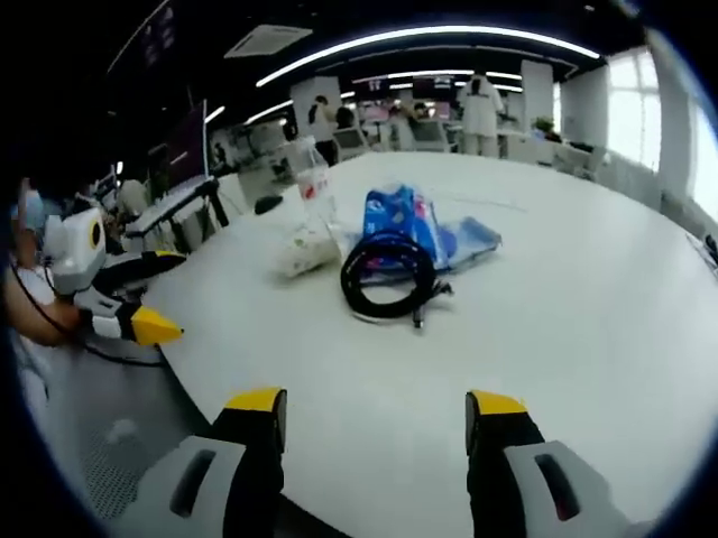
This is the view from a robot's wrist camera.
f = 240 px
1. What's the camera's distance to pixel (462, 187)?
Around 0.547 m.
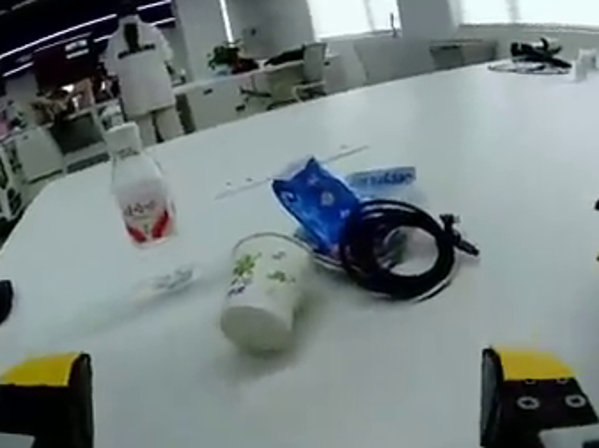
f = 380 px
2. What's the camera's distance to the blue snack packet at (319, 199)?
Around 0.396 m.
